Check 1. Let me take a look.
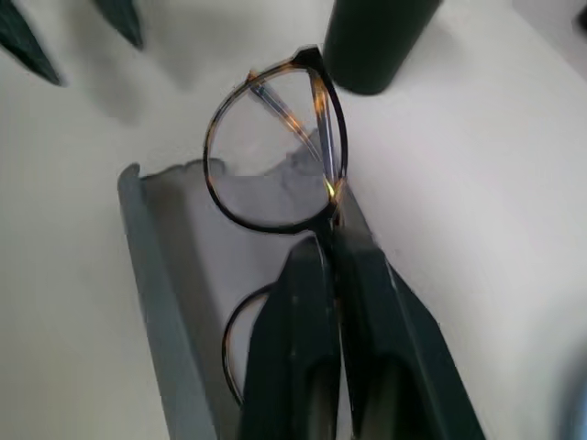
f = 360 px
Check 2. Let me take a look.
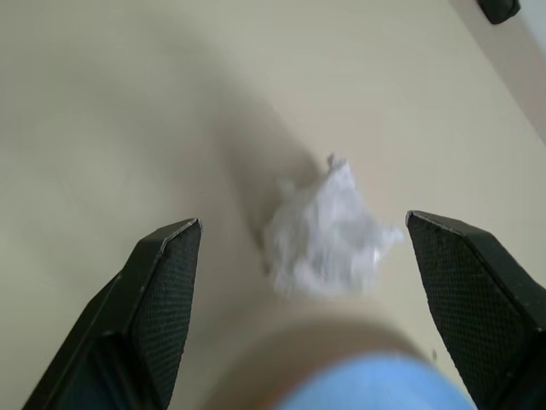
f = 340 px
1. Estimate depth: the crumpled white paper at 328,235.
5.5 inches
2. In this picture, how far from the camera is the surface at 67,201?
5.1 inches
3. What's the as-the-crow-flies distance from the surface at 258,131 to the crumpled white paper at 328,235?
3.1 inches
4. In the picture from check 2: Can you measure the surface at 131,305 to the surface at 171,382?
0.9 inches
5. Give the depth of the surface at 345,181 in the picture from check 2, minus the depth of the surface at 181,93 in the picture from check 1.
-3.1 inches
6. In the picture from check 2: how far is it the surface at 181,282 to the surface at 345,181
3.6 inches
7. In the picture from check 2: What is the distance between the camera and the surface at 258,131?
7.4 inches
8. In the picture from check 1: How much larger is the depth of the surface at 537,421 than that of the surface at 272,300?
4.5 inches
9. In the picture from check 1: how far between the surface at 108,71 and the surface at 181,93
1.8 inches
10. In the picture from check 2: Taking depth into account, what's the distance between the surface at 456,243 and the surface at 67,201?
5.3 inches
